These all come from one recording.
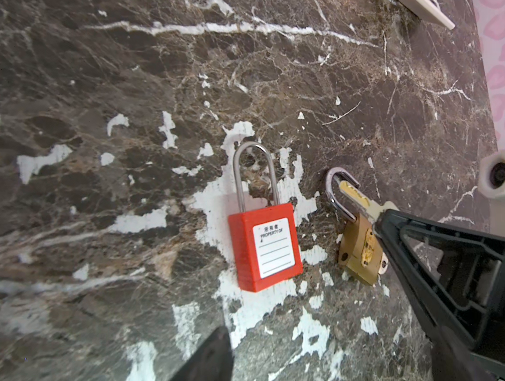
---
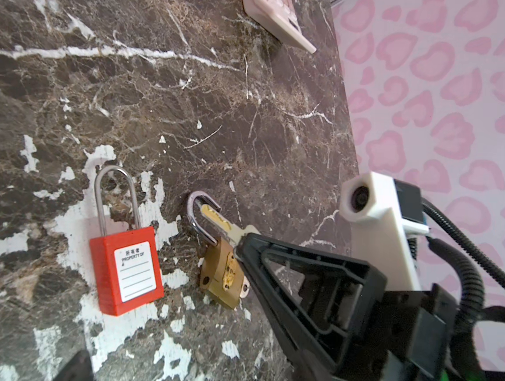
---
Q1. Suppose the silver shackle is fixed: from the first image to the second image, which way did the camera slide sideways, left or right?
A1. Right.

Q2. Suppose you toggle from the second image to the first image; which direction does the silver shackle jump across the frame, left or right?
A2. Right.

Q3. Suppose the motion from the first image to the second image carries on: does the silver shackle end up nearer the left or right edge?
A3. Left.

